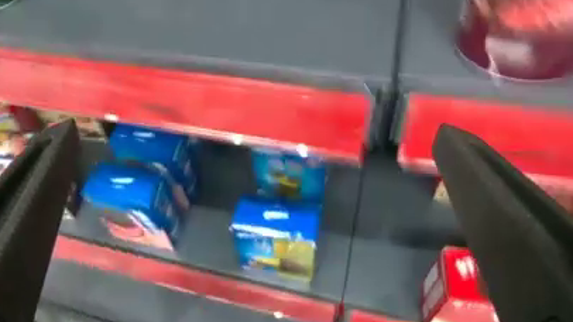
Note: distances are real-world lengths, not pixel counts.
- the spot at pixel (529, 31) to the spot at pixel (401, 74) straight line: 6 centimetres
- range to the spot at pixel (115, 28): 29 centimetres
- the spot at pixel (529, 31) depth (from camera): 22 centimetres
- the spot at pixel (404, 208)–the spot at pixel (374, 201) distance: 4 centimetres
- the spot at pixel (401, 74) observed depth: 25 centimetres
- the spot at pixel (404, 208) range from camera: 64 centimetres
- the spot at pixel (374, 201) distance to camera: 65 centimetres
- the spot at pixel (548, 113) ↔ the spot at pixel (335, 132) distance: 10 centimetres
